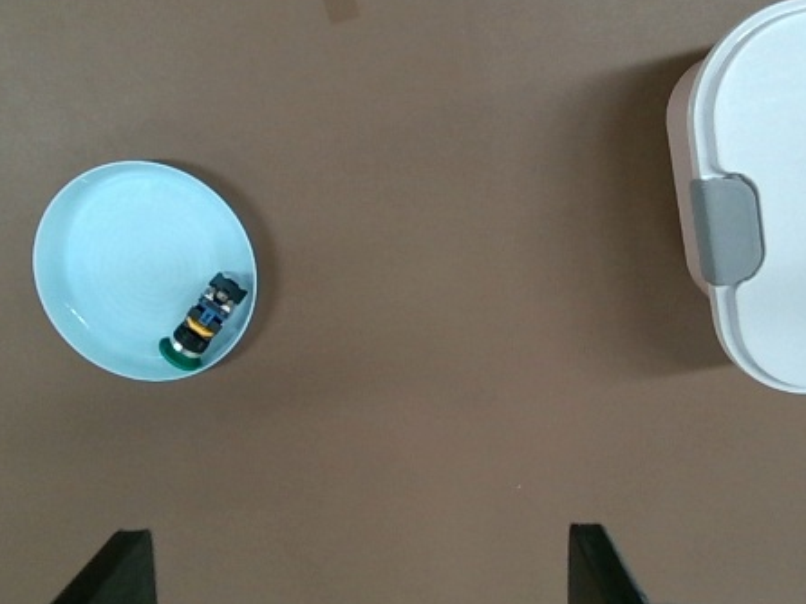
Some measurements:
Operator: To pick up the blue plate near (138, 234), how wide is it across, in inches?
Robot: 7.3 in
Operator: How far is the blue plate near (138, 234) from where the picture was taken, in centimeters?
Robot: 58.0 cm
